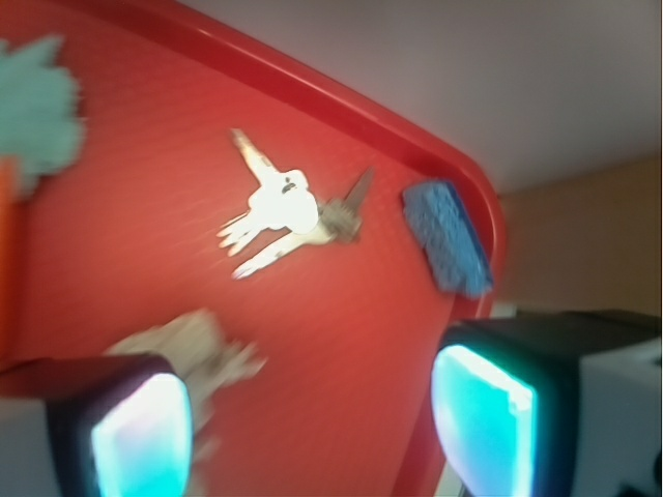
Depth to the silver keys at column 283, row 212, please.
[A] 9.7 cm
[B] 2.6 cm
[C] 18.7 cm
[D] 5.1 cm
C

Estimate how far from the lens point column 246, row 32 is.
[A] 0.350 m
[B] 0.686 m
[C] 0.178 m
C

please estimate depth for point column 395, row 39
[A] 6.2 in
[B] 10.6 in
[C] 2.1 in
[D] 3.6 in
A

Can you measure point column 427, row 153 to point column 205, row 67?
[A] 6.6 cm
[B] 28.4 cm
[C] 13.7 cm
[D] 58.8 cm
C

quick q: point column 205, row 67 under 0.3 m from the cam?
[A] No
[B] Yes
B

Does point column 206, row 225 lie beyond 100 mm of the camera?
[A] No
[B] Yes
B

